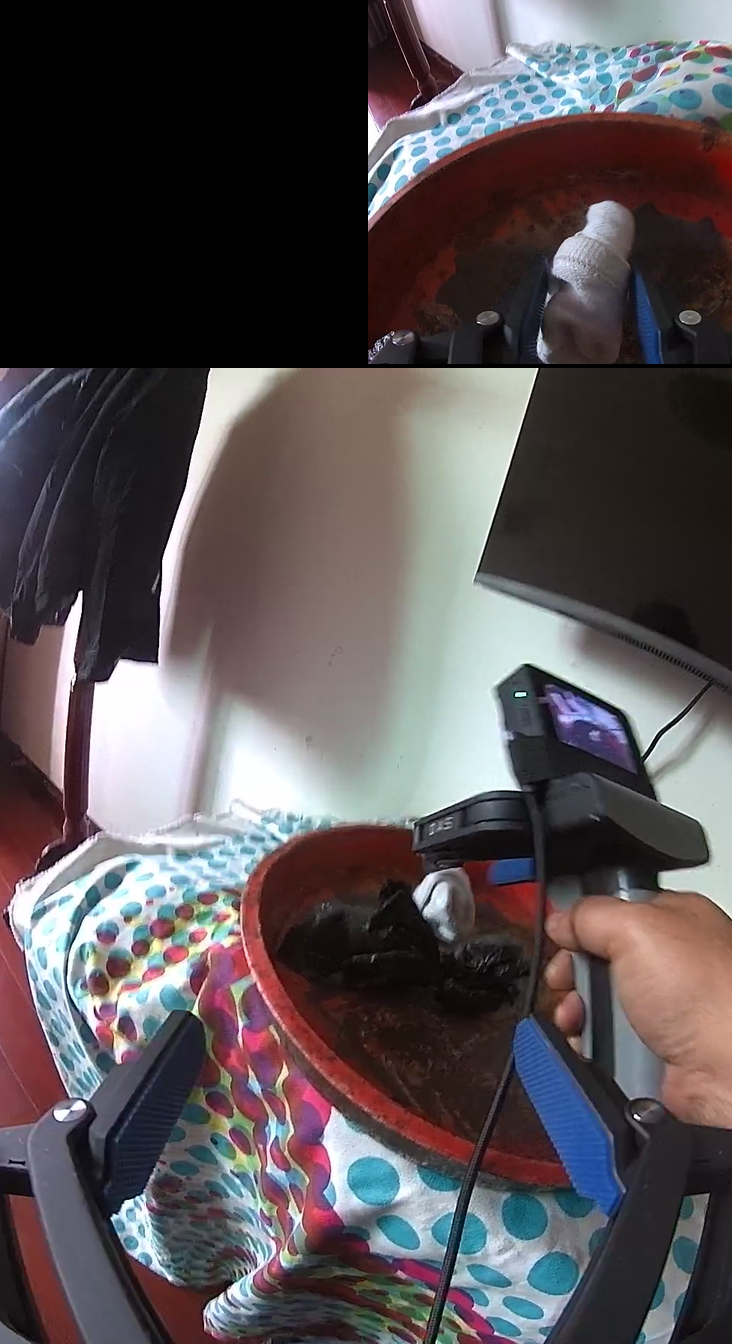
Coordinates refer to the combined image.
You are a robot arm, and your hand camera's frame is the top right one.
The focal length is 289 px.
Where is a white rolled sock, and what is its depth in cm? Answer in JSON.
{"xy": [589, 294], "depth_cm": 10.1}
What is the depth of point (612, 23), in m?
0.42
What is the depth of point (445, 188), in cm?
14.6
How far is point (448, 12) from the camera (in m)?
0.84
